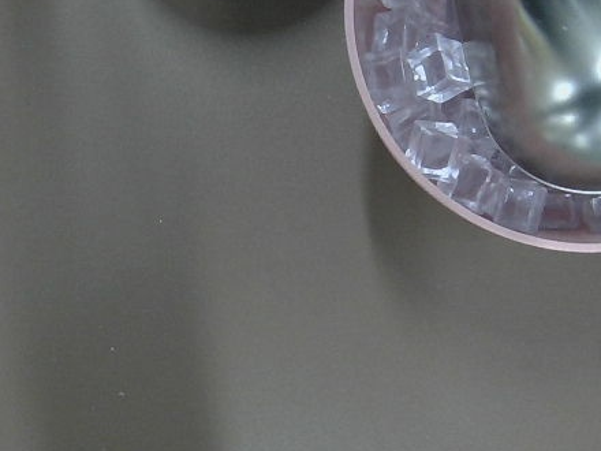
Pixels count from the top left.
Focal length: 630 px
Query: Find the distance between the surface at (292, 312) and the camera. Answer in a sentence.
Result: The z-distance from the camera to the surface at (292, 312) is 34.7cm.
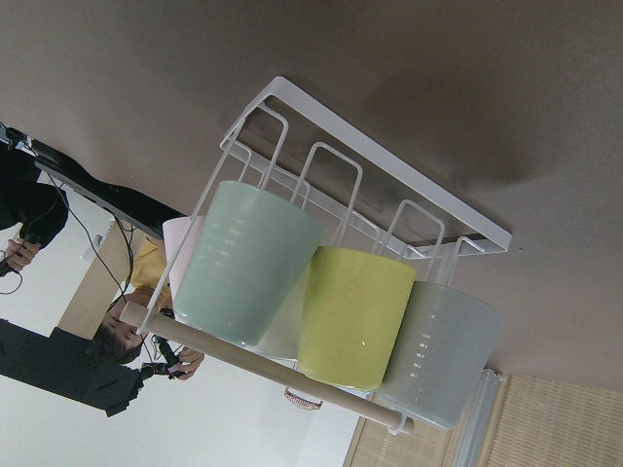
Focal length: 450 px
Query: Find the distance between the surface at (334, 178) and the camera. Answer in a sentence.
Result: The z-distance from the camera to the surface at (334, 178) is 40.2cm.
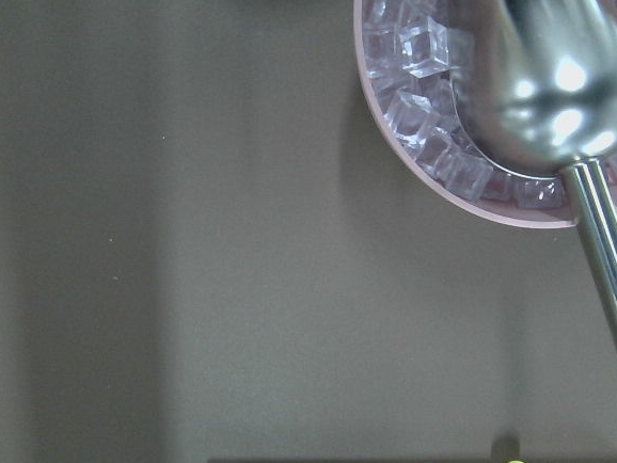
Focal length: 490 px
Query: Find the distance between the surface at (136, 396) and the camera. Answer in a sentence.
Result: The z-distance from the camera to the surface at (136, 396) is 33.6cm.
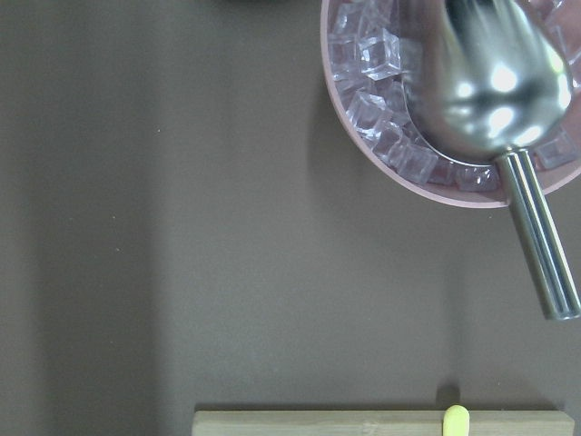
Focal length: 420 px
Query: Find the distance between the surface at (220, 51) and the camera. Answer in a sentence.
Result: The z-distance from the camera to the surface at (220, 51) is 31.6cm.
